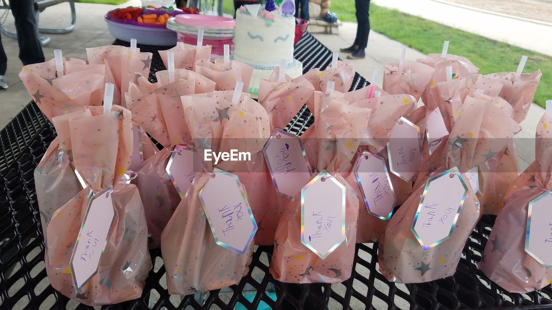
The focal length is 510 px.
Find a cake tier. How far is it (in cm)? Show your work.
Pixel: (263, 38)
Opposite edges: (234, 36), (293, 41)
Size in pixels = √((293 - 234)² + (41 - 36)²) = 59 px
True size ≈ 17.5 cm
Depth = focal length × true size / size in pixels = 510 × 17.5 / 59 = 151.3 cm
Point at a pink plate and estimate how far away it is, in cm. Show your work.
Pixel: (205, 21)
Opposite edges: (174, 18), (235, 23)
Size in pixels = √((235 - 174)² + (23 - 18)²) = 61 px
True size ≈ 21.6 cm
Depth = focal length × true size / size in pixels = 510 × 21.6 / 61 = 180.6 cm
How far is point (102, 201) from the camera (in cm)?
82.3
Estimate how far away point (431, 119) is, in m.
1.12
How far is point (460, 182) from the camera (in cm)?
94.6
